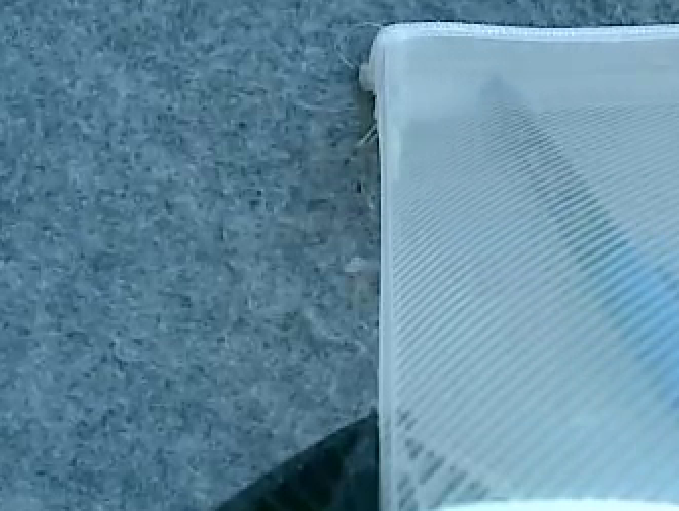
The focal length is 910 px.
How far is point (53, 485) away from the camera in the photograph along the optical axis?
0.946ft

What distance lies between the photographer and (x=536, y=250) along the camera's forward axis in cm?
23.8

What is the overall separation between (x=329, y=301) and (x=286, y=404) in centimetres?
3.5

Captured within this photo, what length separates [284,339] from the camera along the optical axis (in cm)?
28.3

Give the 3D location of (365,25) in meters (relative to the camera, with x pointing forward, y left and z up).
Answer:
(0.274, -0.008, 0.067)

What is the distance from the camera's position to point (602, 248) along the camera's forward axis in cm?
23.7

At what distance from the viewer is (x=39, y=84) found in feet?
0.93

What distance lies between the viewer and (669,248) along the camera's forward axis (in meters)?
0.24

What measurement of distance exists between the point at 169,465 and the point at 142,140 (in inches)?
3.91

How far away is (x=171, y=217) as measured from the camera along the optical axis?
0.930 feet

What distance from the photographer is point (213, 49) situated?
281 mm

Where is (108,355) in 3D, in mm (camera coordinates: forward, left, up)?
(285, 70, -31)

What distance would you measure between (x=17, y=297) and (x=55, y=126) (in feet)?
0.17

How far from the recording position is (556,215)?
239 mm

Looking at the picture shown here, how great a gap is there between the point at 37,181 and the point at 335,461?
190 mm

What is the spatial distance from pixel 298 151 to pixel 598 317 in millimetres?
103

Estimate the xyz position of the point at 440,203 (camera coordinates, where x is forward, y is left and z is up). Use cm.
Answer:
(23.9, -2.6, 1.3)

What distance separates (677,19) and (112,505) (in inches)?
8.76
